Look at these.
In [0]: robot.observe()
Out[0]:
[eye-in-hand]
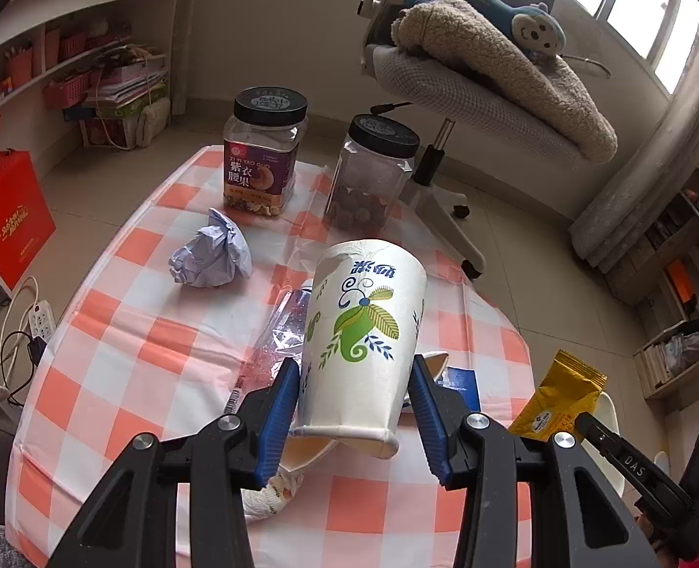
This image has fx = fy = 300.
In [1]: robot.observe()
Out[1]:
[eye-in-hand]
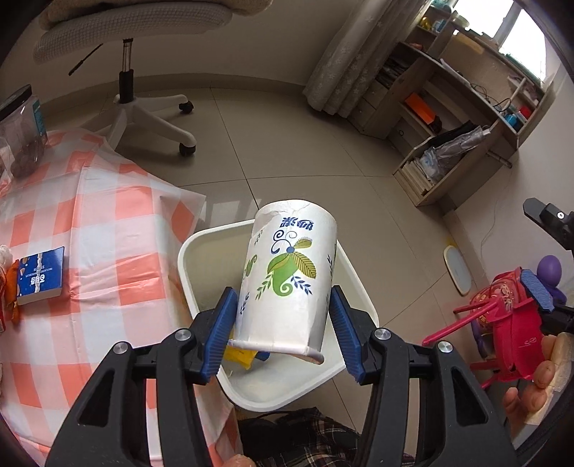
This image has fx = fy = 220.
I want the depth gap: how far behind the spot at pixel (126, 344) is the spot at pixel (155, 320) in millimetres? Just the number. 127
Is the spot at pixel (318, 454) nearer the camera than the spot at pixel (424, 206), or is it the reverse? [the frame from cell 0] spot at pixel (318, 454)
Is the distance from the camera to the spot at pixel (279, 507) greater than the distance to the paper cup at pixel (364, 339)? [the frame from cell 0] Yes
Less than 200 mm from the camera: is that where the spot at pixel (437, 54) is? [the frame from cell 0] No
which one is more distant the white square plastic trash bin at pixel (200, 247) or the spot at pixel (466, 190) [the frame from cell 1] spot at pixel (466, 190)
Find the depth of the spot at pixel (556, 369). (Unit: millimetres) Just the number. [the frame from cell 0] 216
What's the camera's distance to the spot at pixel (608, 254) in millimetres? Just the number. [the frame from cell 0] 1067
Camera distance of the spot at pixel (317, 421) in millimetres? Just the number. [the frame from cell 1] 317
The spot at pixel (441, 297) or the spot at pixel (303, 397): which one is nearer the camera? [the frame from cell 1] spot at pixel (303, 397)
